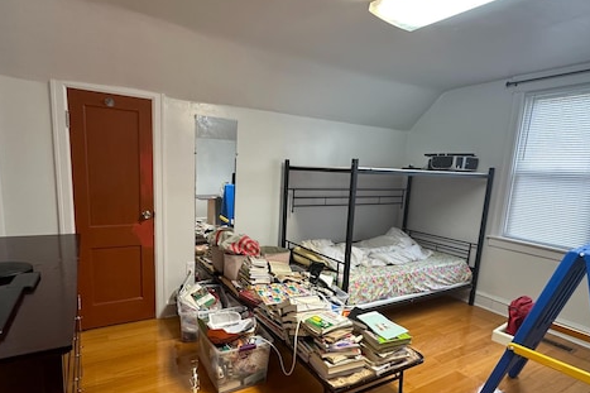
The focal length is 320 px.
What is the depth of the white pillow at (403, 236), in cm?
377.3
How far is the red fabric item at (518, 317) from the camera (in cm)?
215.4
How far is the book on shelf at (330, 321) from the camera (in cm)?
186.1
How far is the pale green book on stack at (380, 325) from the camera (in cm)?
192.8
